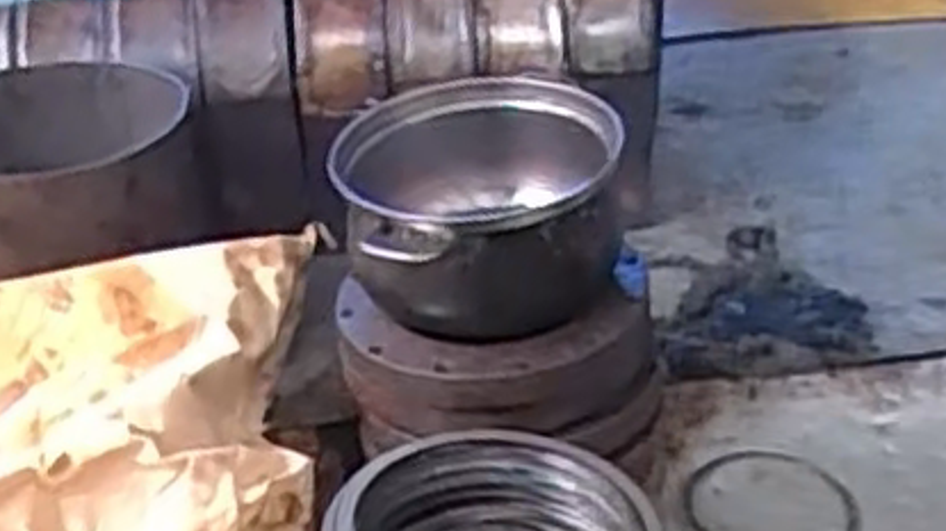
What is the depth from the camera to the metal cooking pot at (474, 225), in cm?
110.6
